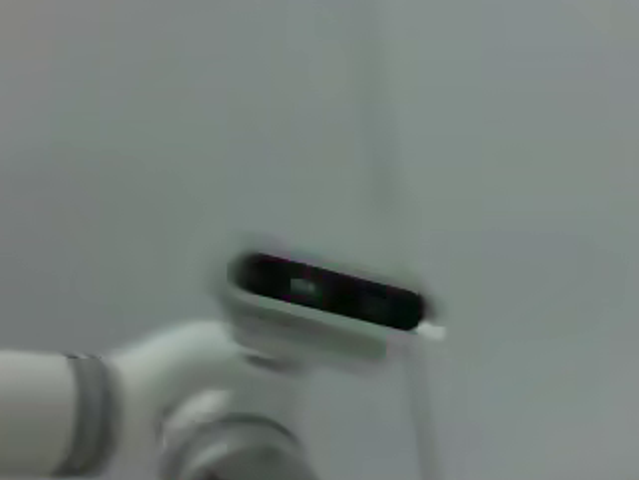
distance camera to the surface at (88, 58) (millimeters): 796
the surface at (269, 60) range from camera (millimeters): 814
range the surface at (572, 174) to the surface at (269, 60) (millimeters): 235
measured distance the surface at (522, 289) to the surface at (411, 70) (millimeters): 184
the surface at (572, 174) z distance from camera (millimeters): 868
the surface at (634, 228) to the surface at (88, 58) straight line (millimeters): 408
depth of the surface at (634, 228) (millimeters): 885
